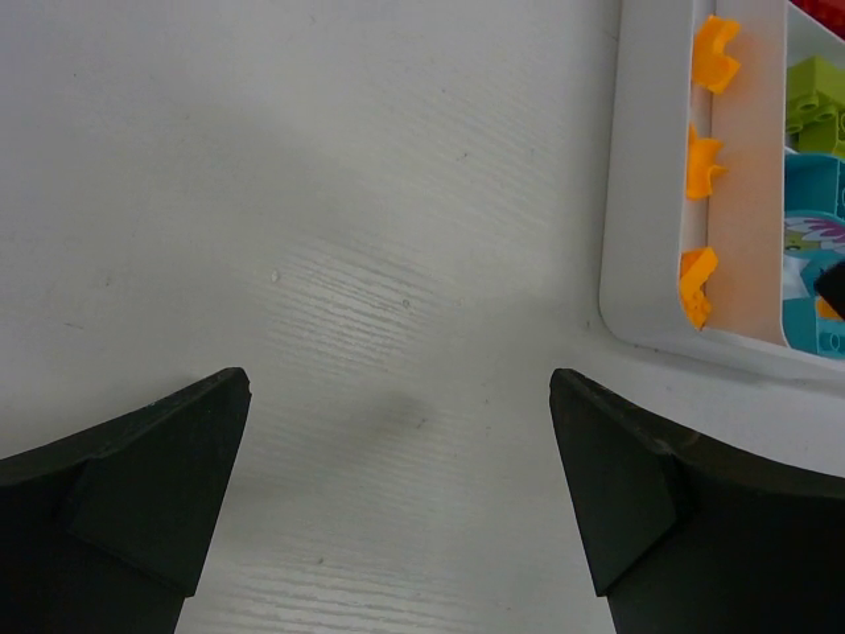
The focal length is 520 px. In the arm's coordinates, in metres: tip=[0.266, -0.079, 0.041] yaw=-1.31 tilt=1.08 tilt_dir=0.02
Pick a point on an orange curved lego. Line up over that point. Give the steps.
Orange curved lego: at (714, 69)
Where the gripper would land: (363, 384)
Error right in the image ≈ 0.176 m
Error up in the image ≈ 0.159 m
Image right, in the arm's axes = (cos(yaw), sin(yaw)) = (cos(-1.31), sin(-1.31)) = (0.258, -0.966)
Image up, in the arm's axes = (-sin(yaw), cos(yaw)) = (0.966, 0.258)
Move = error right × image right + error up × image up = 0.176 × (0.258, -0.966) + 0.159 × (0.966, 0.258) = (0.199, -0.129) m
Goal = tip + move = (0.266, -0.079) + (0.199, -0.129) = (0.465, -0.208) m
Length of the move = √(0.199² + (-0.129)²) = 0.237 m
Lined up before the move (within 0.02 m)? 0.237 ≥ 0.02, so no
